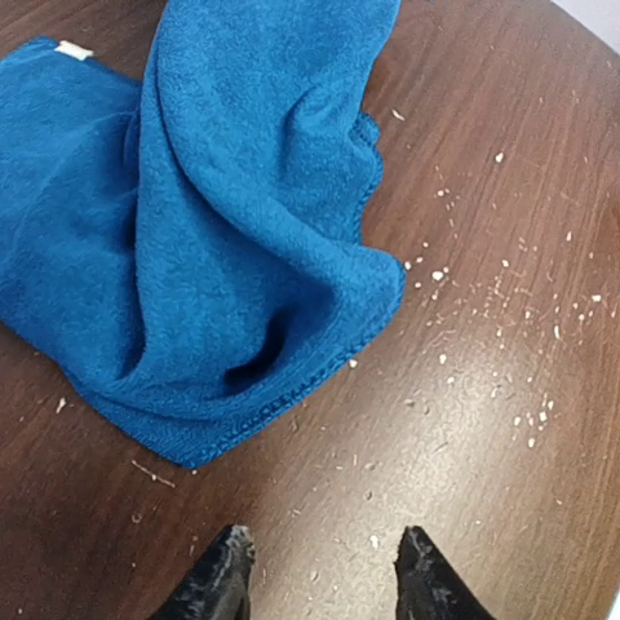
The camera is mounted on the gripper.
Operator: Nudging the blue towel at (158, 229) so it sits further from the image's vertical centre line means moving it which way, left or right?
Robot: left
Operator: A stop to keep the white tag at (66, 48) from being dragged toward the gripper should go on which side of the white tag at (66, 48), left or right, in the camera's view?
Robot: right
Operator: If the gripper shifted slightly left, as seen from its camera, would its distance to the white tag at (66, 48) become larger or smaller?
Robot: smaller
